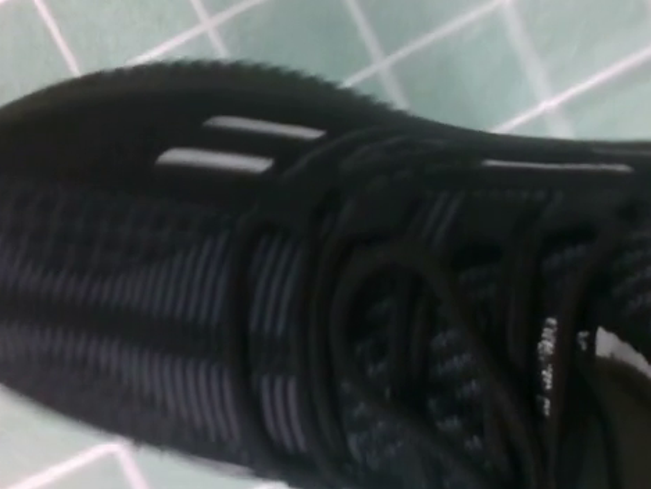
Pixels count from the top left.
Seen from the camera, the point at 27,36 lies at a depth of 11.5 in.
Seen from the camera, the point at 351,57 lies at a depth of 11.6 in.
Seen from the camera, the point at 77,439 lies at a depth of 12.1 in.
Seen from the camera, the point at 343,65 lies at a depth of 11.6 in.
Seen from the camera, the point at 275,61 lies at a depth of 11.6 in.
